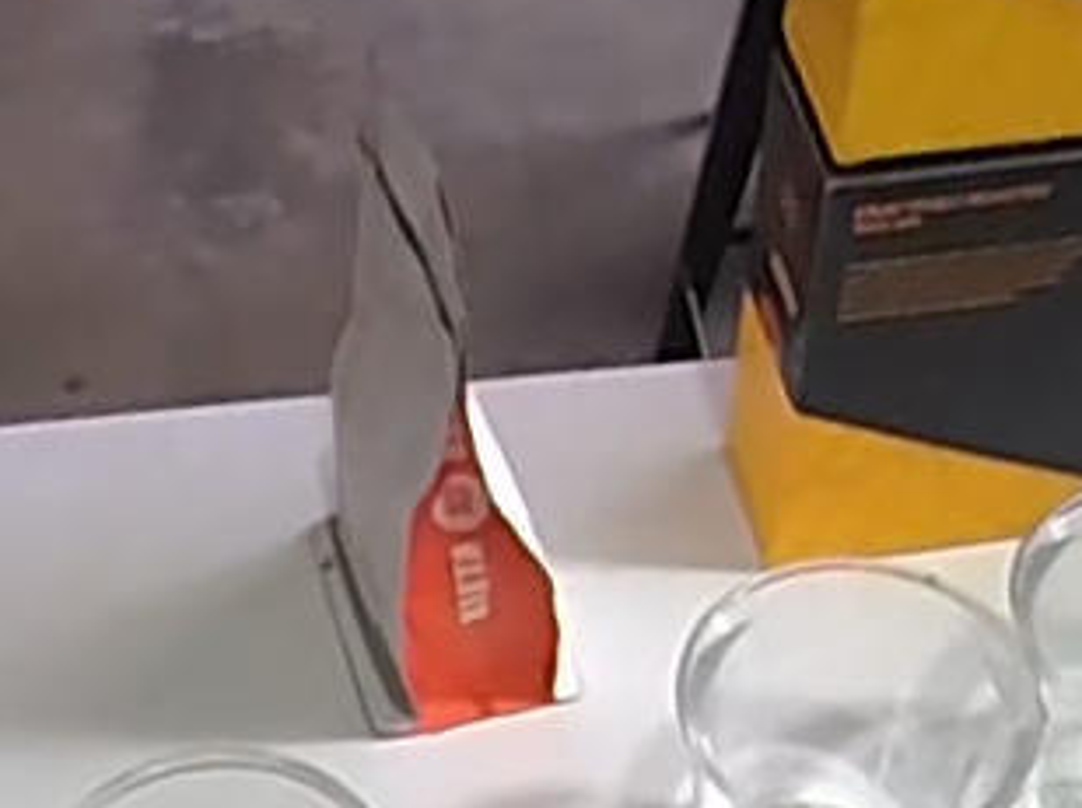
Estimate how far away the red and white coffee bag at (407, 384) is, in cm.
59.2
